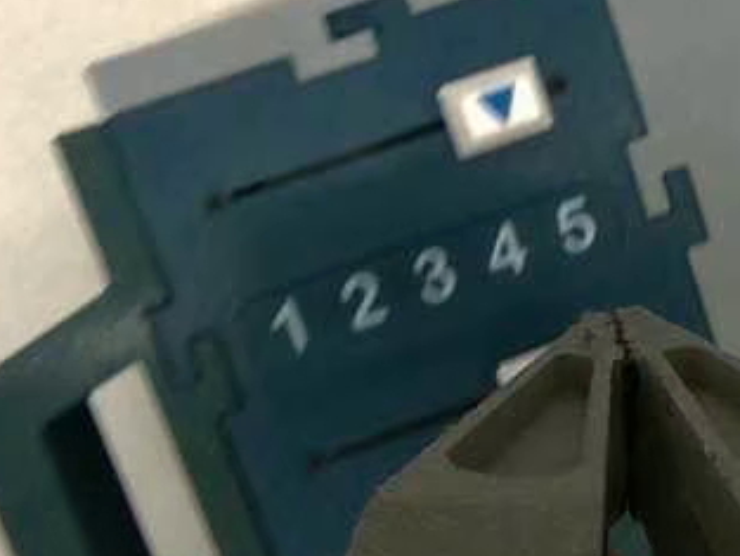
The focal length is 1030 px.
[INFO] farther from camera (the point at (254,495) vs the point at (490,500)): The point at (254,495).
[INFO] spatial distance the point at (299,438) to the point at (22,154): 13.0 centimeters.
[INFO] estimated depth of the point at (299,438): 21.3 centimeters.
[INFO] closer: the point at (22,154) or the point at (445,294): The point at (445,294).
